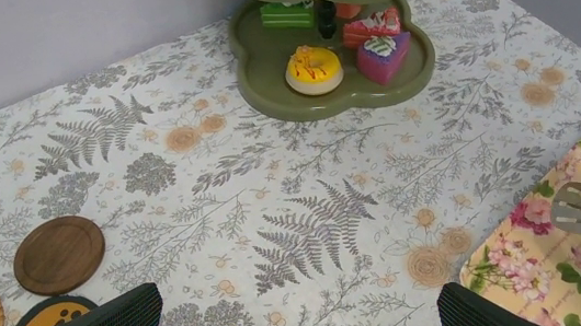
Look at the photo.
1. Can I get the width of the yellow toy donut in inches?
2.6
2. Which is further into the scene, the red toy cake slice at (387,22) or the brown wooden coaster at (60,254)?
red toy cake slice
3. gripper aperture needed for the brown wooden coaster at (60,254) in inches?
3.5
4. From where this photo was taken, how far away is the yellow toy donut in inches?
21.9
